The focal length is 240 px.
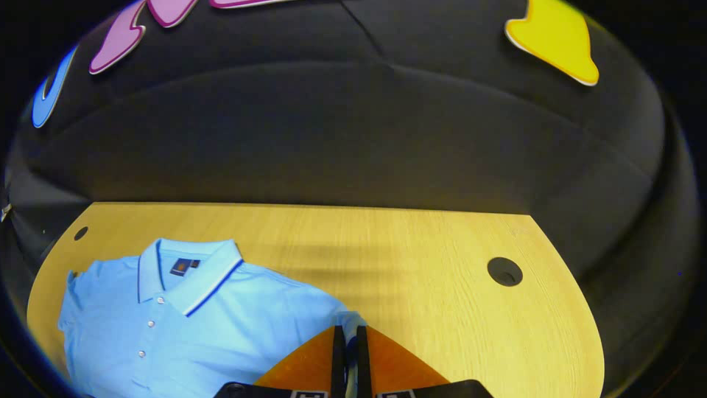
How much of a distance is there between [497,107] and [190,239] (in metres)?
0.46

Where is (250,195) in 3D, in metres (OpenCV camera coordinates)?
(-0.165, -0.009, 0.352)

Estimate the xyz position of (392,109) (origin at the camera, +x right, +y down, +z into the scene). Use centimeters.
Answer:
(4.1, -10.9, 23.4)

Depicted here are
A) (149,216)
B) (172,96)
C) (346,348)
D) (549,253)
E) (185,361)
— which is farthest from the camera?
(149,216)

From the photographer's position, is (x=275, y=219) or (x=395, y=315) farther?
(x=275, y=219)

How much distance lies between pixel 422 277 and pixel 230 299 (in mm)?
220

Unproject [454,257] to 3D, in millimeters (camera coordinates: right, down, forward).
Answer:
(130, 82, 275)

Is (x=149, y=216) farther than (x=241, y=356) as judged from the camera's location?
Yes

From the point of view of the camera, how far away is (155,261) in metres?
0.24

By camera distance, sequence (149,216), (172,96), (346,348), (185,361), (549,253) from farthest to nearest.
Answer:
(149,216) > (549,253) > (172,96) > (185,361) > (346,348)

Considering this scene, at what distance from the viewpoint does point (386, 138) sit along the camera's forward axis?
0.868 feet

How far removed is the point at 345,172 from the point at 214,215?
0.23 meters

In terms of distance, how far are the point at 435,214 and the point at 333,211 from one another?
0.525 feet

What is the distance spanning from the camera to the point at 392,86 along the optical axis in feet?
0.70

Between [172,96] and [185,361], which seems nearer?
[185,361]

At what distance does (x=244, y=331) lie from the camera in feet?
0.59

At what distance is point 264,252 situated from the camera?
28.3 cm

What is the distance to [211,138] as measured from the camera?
25.5 centimetres

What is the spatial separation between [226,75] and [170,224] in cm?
30.3

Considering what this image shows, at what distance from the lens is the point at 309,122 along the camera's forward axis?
24.8 centimetres

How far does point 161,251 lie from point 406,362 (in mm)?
364

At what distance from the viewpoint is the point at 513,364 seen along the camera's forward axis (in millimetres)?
134

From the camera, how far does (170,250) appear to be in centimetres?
26.4
